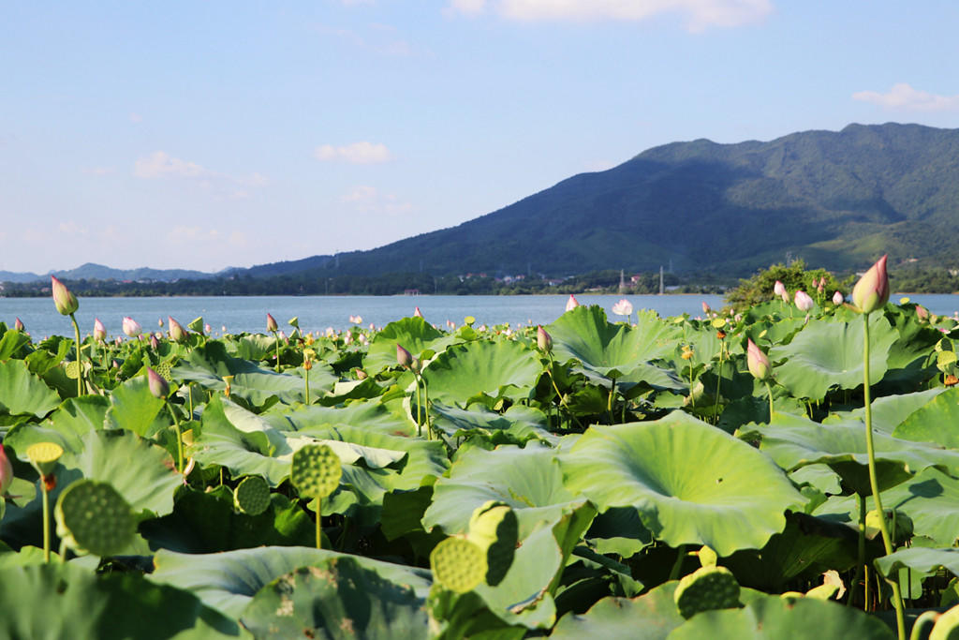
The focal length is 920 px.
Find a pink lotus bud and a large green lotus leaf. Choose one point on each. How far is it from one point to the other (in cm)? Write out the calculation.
Pink lotus bud: at (872, 288), depth ~ 167.0 cm
Large green lotus leaf: at (261, 570), depth ~ 135.3 cm
Gap in the image plane ~ 111.9 cm
Depth gap = 167.0 - 135.3 = 31.7 cm
Distance = sqrt(gap in the image plane**2 + depth gap**2) = sqrt(111.9**2 + 31.7**2) = 116.3 cm
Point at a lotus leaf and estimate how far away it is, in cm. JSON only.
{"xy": [684, 481], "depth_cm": 182.8}
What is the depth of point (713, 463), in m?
1.802
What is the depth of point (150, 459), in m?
1.598
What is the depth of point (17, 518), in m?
1.533
